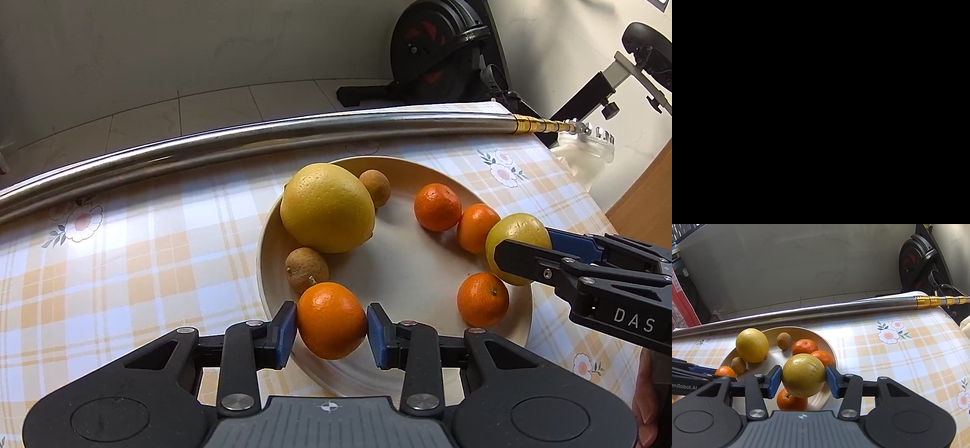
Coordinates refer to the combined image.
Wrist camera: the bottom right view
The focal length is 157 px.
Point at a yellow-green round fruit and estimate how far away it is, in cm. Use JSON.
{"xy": [803, 376], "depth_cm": 11.7}
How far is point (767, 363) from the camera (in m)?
0.256
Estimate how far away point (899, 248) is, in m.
0.986
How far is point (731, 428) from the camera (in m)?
0.044
